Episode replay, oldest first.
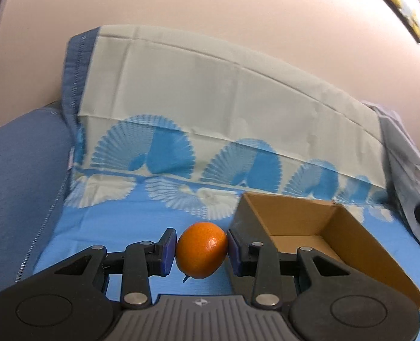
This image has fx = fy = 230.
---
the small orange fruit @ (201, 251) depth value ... 13.3 centimeters
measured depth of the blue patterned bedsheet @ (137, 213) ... 47.0 centimeters
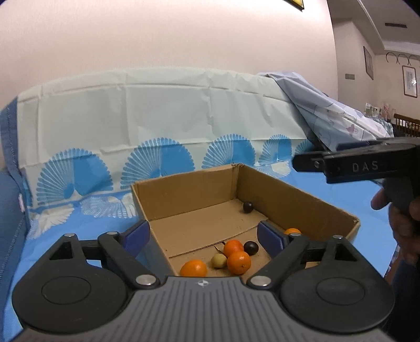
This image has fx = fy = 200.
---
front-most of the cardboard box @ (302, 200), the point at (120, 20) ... The cardboard box @ (302, 200)
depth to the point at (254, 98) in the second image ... 84.7 centimeters
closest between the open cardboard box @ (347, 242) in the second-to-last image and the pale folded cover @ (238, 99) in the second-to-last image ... The open cardboard box
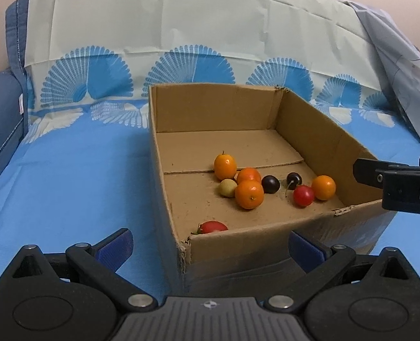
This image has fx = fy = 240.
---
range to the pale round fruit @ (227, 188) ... 34.4 centimeters
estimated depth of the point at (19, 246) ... 25.2 centimeters
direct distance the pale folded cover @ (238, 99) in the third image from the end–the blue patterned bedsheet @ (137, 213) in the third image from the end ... 41.0 centimeters
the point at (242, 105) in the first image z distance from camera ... 62.4 centimeters
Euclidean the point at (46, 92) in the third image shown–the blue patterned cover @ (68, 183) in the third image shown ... 35.3 centimeters
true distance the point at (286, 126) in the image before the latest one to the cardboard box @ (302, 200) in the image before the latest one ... 72.1 centimeters
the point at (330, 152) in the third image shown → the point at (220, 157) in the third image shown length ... 19.0 centimeters
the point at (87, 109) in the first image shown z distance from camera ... 49.4 centimeters
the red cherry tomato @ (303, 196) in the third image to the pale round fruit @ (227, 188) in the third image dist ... 11.2 centimeters
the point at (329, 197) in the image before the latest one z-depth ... 57.7 centimeters
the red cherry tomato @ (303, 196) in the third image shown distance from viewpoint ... 32.8 centimeters
